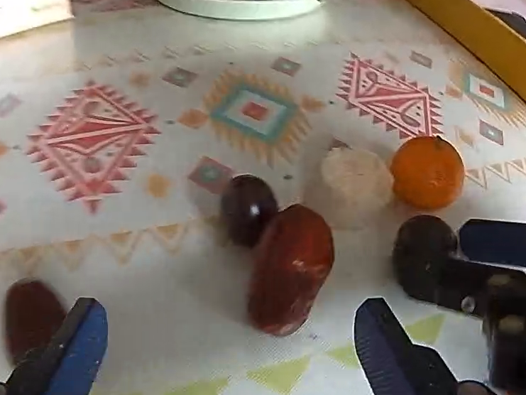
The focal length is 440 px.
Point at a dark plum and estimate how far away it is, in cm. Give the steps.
Location: (249, 208)
Edges: (227, 235), (263, 180)
Apparent size = sqrt((263 - 227)^2 + (235 - 180)^2) = 66 px
Real size: about 2.7 cm
Depth = focal length * real size / apparent size = 440 * 2.7 / 66 = 18.0 cm
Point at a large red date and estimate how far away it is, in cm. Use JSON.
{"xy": [292, 268], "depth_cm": 14.7}
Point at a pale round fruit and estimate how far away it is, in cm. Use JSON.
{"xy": [355, 176], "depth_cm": 17.9}
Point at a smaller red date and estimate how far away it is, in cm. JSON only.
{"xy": [31, 322], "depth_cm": 12.6}
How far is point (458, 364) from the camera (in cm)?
14.4
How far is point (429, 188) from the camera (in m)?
0.184
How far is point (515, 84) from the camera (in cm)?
28.1
